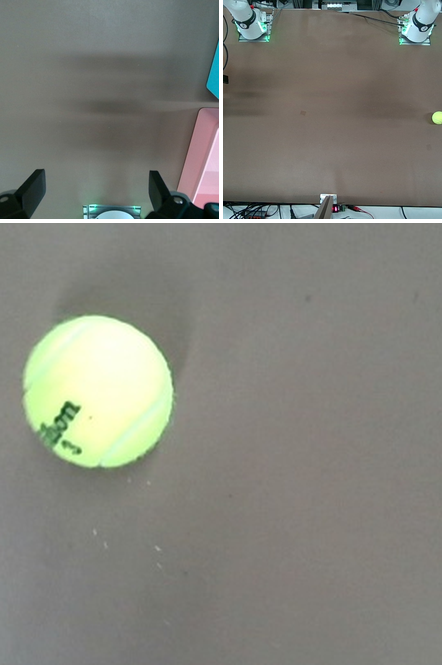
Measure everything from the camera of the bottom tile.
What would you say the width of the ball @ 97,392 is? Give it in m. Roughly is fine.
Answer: 0.07m wide.
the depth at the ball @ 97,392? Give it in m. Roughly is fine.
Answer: Depth: 0.27m.
